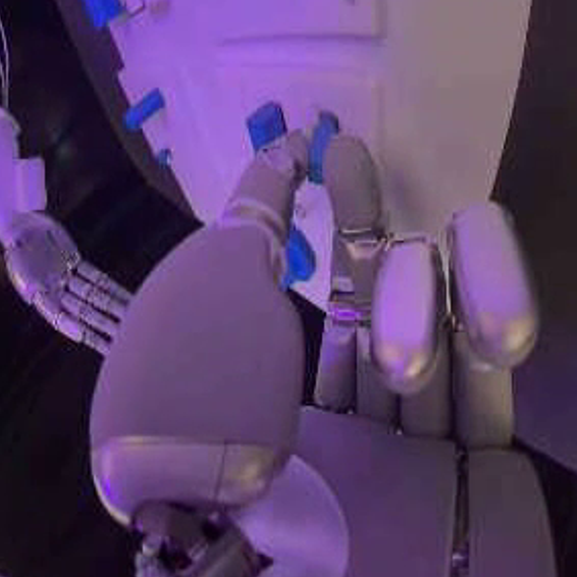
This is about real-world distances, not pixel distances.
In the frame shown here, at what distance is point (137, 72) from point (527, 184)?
0.350m

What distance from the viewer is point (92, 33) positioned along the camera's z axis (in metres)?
0.285

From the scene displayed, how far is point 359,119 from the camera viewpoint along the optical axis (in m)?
0.118

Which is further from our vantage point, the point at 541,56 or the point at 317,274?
the point at 317,274

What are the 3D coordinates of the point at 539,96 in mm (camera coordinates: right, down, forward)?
(88, -52, 61)

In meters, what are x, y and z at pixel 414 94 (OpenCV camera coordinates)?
(0.052, -0.063, 0.094)

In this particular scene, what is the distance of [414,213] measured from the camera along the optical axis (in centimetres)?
13.5

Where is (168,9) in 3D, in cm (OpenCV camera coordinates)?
(-9.5, -16.1, 15.1)

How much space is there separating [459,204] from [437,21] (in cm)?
6.8

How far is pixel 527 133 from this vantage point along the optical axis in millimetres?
72

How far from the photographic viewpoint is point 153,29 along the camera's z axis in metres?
0.180

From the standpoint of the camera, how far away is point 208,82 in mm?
176

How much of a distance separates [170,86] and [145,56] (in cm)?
4.5

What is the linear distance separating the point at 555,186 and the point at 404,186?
7.3 cm

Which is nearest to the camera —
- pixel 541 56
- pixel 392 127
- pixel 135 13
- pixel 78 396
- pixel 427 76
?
pixel 541 56

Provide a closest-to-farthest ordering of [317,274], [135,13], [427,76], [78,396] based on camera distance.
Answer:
[427,76], [135,13], [317,274], [78,396]

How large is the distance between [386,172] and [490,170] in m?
0.052

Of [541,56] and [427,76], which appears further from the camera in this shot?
[427,76]

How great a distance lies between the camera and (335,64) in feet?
0.350

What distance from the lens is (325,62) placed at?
10.9 cm

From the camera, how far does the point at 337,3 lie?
0.275 feet

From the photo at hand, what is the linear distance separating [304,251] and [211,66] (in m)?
0.137

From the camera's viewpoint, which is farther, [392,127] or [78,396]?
[78,396]
